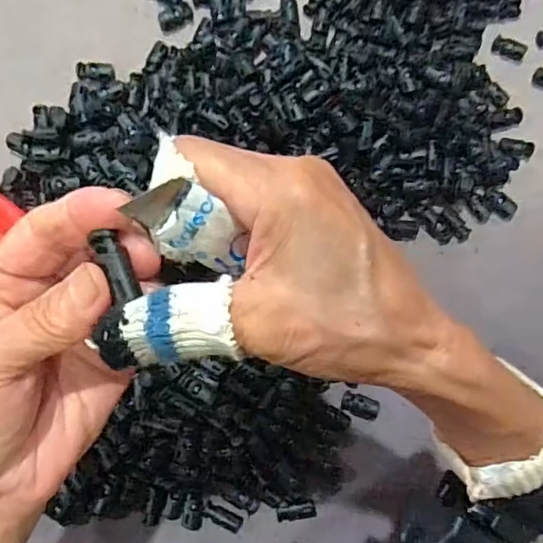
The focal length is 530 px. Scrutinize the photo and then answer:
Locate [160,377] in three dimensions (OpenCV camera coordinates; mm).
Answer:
(-74, 75, 354)

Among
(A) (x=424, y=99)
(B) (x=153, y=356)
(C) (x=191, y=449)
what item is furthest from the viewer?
(A) (x=424, y=99)

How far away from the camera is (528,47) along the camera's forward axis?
46.9cm

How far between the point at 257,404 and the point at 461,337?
20.2 centimetres

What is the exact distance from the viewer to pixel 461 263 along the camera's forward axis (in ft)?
1.376

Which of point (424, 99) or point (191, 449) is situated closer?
point (191, 449)

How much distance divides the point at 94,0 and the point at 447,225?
330 mm

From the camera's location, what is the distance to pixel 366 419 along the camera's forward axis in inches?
14.89

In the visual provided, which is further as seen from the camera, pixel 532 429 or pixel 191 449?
pixel 191 449

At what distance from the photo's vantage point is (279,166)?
0.554ft

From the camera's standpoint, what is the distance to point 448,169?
1.373ft

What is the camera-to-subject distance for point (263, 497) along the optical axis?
356 millimetres

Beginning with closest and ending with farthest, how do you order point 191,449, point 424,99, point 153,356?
point 153,356
point 191,449
point 424,99

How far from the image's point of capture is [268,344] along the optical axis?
0.163 meters

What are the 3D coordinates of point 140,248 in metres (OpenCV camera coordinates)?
(-0.043, -0.006, 0.179)

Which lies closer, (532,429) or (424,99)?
(532,429)

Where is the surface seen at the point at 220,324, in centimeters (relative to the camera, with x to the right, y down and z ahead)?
(-1.5, 1.8, 16.1)

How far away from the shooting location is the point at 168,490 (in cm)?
34.7

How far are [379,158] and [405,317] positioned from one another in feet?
0.823

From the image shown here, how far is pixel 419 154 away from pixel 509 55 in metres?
0.137

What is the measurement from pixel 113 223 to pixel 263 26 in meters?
0.324

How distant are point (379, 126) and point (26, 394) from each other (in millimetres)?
312

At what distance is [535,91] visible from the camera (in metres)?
0.462
